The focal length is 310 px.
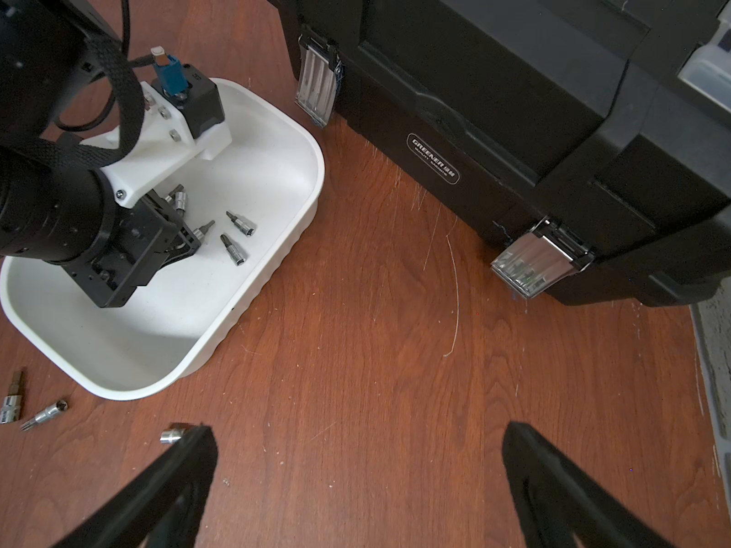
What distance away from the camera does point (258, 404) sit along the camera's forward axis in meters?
0.271

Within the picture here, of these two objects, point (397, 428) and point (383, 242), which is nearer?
point (397, 428)

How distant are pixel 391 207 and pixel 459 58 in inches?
5.88

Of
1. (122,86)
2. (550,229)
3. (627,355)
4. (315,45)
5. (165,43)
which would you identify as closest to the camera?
(122,86)

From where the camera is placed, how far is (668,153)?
0.156 meters

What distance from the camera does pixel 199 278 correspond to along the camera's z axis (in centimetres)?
29.1

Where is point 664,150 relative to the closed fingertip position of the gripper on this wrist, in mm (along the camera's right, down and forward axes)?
(151, -108, 60)

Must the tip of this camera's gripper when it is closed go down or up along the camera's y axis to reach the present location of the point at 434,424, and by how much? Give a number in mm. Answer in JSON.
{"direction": "down", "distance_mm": 76}

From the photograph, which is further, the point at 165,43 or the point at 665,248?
the point at 165,43

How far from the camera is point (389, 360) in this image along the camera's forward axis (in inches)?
11.35

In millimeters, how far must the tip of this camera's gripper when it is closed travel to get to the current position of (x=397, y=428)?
197

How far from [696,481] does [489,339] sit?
0.220 metres

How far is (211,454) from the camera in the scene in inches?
3.63

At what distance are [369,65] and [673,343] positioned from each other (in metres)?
0.386

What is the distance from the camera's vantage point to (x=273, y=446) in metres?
0.264

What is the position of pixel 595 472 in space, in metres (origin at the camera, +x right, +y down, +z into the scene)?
(0.207, 0.166, 0.281)

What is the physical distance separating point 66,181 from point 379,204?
0.241 meters

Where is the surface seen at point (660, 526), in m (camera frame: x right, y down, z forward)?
(0.259, 0.206, 0.276)

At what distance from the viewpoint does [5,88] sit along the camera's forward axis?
124 mm

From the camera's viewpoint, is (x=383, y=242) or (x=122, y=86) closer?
(x=122, y=86)

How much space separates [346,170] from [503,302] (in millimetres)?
207

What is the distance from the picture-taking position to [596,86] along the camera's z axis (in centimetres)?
16.1

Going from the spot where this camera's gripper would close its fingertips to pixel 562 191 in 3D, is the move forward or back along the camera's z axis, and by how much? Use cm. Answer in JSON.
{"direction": "forward", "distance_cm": 10.6}

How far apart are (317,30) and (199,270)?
0.224 m

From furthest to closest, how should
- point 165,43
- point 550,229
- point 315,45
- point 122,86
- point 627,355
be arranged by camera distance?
point 165,43 → point 627,355 → point 315,45 → point 550,229 → point 122,86

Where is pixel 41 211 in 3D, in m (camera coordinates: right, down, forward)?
(-0.172, -0.031, 0.161)

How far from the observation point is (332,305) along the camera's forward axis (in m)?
0.297
